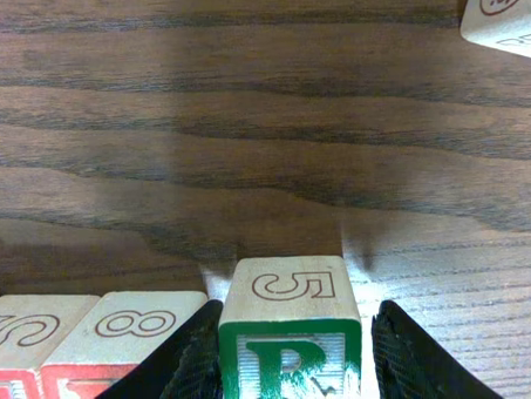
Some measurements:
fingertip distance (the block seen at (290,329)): 1.9 centimetres.
